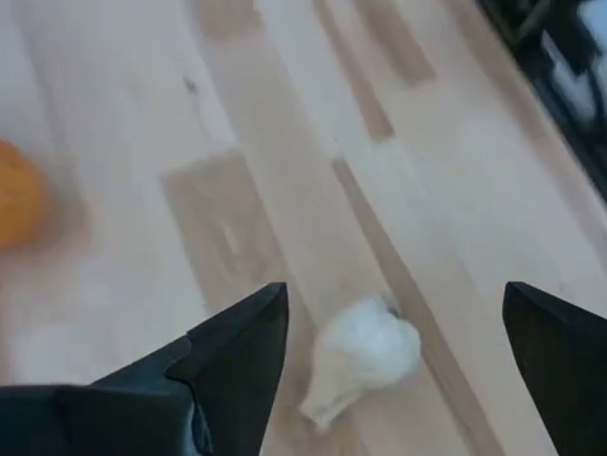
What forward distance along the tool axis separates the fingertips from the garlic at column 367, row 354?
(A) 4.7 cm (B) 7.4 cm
A

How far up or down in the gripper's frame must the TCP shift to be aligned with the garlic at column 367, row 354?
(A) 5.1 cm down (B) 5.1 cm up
A

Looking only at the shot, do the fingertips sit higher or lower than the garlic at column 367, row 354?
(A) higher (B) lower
A

